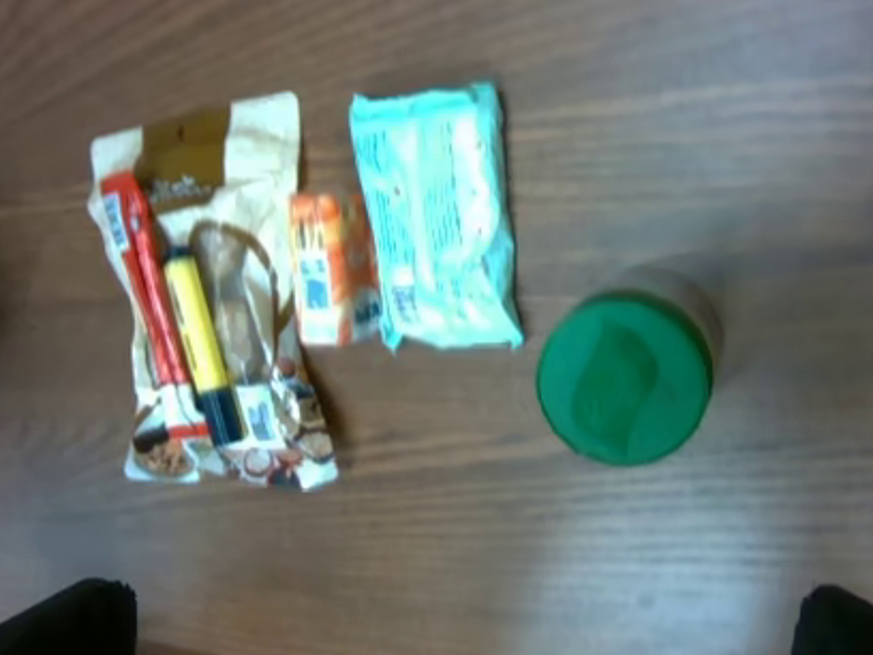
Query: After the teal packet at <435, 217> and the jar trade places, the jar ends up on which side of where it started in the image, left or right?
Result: left
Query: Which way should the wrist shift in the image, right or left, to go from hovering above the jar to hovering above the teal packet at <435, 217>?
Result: left
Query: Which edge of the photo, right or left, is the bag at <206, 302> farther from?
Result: right
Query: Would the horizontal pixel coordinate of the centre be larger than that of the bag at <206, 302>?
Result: yes
